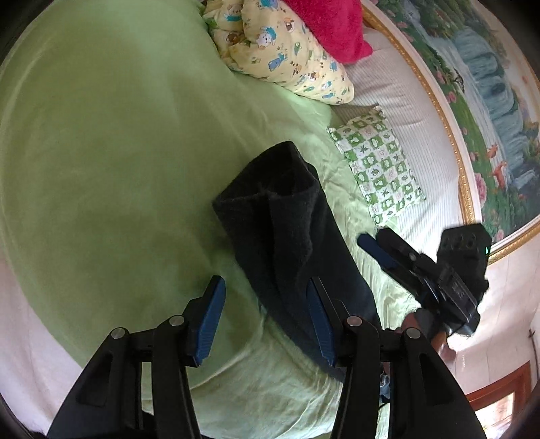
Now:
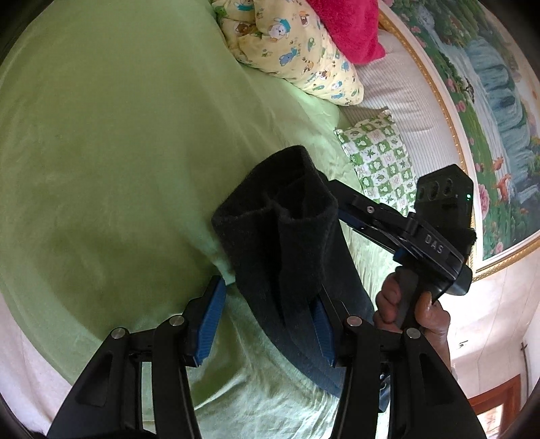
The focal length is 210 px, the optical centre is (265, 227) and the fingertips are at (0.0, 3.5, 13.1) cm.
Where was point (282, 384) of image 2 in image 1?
[284, 361]
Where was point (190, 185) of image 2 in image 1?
[194, 176]
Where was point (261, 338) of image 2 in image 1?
[261, 313]
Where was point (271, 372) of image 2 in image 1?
[273, 348]
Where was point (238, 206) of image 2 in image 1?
[236, 193]
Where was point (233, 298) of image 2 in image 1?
[235, 269]
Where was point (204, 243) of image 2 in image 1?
[207, 226]
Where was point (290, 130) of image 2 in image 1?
[282, 130]
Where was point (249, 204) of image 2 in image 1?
[245, 192]
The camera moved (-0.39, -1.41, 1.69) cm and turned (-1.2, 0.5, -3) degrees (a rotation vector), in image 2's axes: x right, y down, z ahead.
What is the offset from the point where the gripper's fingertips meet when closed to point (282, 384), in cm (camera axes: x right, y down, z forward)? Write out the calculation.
Match in image 1: (284, 361)
Lens distortion: too large to triangulate
Depth ≈ 12.2 cm
Right of the camera ≈ 1.3 cm
Down from the camera ≈ 11.5 cm
From the fingertips = (right, down, depth) - fingertips = (1.3, 11.5, 12.2) - (0.0, 3.5, 13.1) = (1.3, 8.0, -0.9) cm
Would closing now pinch that exact spot? no
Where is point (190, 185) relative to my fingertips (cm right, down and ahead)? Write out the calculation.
Match in image 1: (194, 176)
Lens distortion: small
Without the rotation = (194, 176) rotated by (1.2, -0.5, 3) degrees = (194, 167)
Parallax in y = 167 - 185 = -18 px
Pixels from centre = 167 - 227 = -60 px
Depth = (focal length × move down - pixels from centre × move ahead) / parallax = (210 × (-1.41) - (-60) × 1.69) / (-18) = (-296.1 - (-101.4)) / (-18) = -194.7 / (-18) = 10.8 cm
Right of the camera ≈ -4.1 cm
Down from the camera ≈ -2.3 cm
From the fingertips = (right, down, depth) - fingertips = (-4.1, -2.3, 10.8) - (0.0, 3.5, 13.1) = (-4.1, -5.8, -2.3) cm
Would closing now pinch that exact spot? no
